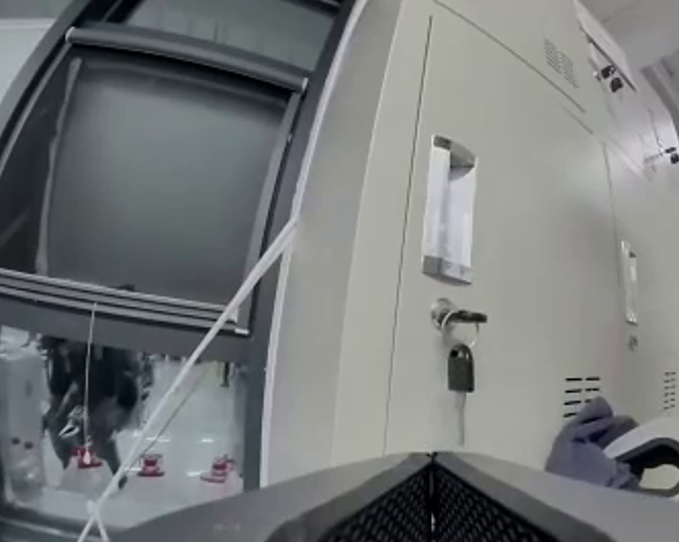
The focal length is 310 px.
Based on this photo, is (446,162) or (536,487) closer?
(536,487)

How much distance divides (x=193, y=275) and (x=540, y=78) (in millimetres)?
958

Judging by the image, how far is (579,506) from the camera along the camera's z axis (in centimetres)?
4.4

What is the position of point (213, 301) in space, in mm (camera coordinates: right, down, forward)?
(-379, 87, 944)

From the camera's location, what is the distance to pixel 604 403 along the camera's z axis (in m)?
0.21

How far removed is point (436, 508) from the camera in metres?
0.09

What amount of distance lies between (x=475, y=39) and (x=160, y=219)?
0.95m

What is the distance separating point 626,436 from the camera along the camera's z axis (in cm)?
17.2

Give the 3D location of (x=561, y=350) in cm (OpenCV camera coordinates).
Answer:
(19.0, 7.0, 21.6)

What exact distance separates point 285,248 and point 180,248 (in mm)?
490

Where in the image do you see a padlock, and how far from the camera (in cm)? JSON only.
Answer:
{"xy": [455, 365], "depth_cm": 15.0}

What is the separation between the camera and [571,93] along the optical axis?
1.012 feet

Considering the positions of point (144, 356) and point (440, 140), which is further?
point (144, 356)

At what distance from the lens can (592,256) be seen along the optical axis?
25.5cm

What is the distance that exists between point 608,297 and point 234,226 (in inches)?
38.24

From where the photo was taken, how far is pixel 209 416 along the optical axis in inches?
35.60

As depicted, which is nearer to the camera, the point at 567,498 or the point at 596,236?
the point at 567,498

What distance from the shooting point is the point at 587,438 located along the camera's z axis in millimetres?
189
